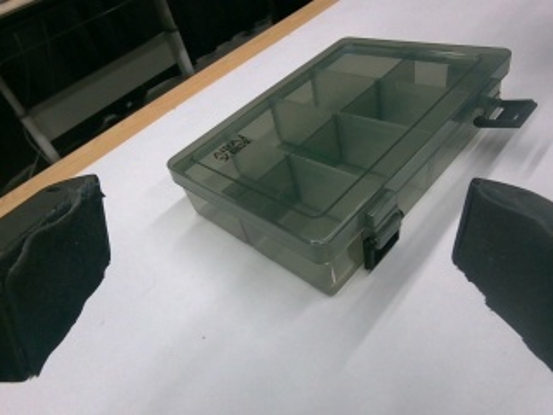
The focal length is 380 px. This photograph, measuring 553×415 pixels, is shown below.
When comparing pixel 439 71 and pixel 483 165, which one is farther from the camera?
pixel 439 71

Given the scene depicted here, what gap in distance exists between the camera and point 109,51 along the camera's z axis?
5.605 ft

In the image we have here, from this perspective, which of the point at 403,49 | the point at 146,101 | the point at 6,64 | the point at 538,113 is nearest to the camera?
the point at 538,113

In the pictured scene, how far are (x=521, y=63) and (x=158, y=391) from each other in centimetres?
36.6

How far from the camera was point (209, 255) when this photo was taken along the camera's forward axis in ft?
0.794

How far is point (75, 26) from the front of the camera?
1.543 metres

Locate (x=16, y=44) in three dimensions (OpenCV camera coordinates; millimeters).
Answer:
(-1035, -650, 1418)

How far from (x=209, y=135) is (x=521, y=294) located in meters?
0.216

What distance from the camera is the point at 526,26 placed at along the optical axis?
1.214 ft

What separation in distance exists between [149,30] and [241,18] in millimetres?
662

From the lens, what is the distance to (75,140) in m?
1.966

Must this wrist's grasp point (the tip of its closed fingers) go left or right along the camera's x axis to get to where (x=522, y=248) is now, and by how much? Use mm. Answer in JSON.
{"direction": "right", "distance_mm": 50}

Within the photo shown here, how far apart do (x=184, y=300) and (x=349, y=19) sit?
1.436ft

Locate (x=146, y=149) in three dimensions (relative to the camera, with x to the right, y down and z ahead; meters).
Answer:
(-0.131, -0.058, 0.367)

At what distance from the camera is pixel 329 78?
0.302m

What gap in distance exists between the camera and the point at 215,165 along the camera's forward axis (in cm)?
23.5

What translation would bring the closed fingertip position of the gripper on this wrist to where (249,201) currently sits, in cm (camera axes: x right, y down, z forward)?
(-1.3, 0.1, 9.5)

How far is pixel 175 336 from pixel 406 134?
170mm

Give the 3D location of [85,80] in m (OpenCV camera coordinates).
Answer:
(-0.843, -0.560, 1.596)

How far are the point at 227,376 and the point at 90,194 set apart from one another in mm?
129

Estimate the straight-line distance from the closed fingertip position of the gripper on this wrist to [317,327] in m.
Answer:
0.105

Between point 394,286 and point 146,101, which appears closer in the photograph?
point 394,286

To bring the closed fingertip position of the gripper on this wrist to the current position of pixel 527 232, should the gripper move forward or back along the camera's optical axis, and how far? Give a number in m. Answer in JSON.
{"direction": "back", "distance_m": 0.033}

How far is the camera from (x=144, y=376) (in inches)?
7.41

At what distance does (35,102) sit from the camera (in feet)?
4.915

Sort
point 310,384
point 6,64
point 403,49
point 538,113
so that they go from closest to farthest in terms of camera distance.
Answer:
point 310,384, point 538,113, point 403,49, point 6,64

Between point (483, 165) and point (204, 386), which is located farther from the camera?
point (483, 165)
